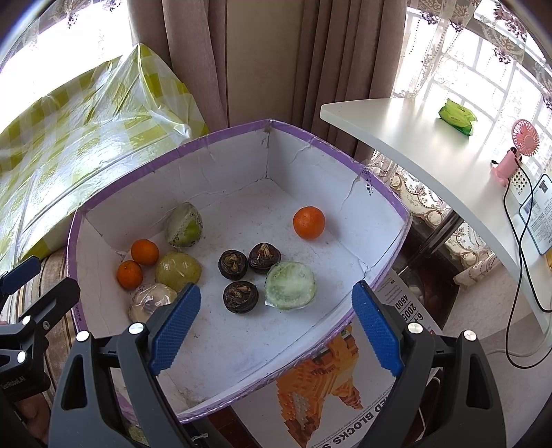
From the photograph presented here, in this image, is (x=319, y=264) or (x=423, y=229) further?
(x=423, y=229)

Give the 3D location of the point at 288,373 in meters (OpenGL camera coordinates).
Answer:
(0.012, -0.161, -0.197)

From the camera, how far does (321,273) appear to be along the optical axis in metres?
0.273

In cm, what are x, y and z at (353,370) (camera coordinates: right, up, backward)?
(9.0, -16.8, -20.0)

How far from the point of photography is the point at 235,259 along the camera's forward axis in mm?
251

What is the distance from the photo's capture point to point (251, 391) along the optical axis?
96 mm

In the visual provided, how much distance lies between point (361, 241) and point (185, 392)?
0.295 metres

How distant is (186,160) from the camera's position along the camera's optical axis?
25.2 cm

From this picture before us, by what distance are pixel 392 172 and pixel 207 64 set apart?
84.7cm

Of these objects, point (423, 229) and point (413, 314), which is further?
point (423, 229)

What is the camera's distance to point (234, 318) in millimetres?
232

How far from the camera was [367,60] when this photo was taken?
434 millimetres

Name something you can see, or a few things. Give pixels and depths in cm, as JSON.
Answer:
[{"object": "purple-edged white cardboard box", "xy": [242, 151], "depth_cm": 30.1}]

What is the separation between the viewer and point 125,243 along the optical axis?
0.255 meters

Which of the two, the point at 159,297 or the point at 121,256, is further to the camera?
the point at 121,256

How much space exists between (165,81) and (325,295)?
0.466 m

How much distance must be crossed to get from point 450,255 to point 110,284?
132.1 cm

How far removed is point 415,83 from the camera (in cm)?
51.1
